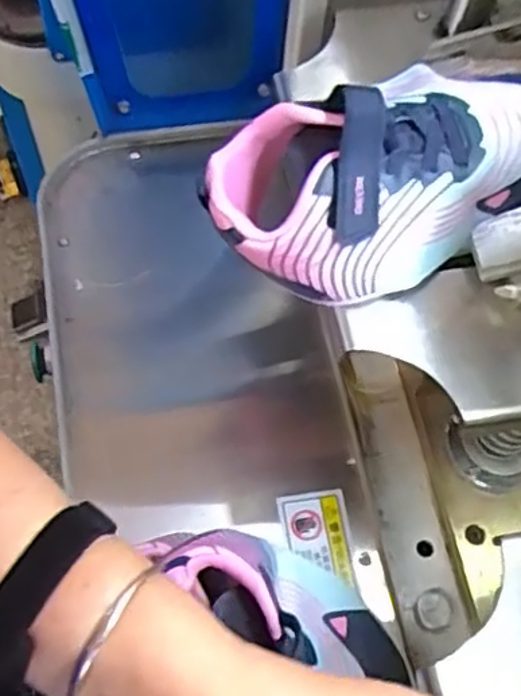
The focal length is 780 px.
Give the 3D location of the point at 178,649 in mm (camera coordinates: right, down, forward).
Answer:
(-32, 119, 301)

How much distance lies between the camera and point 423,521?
0.588 metres

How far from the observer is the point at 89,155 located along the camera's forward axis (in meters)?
0.725

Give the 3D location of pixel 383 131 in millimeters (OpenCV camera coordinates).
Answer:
(64, -113, 417)

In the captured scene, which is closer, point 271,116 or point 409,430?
point 271,116

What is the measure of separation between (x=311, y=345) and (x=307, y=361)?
0.70 inches

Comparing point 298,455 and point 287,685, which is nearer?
point 287,685

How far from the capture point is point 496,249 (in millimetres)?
456

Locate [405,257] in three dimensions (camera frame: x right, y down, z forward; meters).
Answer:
(0.080, -0.049, 0.436)

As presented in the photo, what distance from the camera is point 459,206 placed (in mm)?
436

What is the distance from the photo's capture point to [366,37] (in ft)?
1.845

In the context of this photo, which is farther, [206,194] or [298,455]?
[298,455]

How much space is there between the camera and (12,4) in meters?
0.828

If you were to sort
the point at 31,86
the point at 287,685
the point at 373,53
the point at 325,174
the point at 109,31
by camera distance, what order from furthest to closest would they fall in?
the point at 109,31 > the point at 31,86 > the point at 373,53 > the point at 325,174 > the point at 287,685

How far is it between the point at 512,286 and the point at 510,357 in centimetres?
4.1

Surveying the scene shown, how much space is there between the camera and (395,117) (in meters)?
0.436

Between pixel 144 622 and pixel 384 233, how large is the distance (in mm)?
241

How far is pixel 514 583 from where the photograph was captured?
38.6cm

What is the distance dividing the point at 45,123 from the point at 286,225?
1.771ft

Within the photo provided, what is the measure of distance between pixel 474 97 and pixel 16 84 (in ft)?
1.802

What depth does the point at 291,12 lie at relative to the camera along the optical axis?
2.035 ft

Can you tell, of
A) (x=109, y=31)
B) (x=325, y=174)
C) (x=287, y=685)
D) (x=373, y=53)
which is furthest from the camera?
(x=109, y=31)

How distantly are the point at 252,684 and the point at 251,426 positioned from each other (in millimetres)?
567
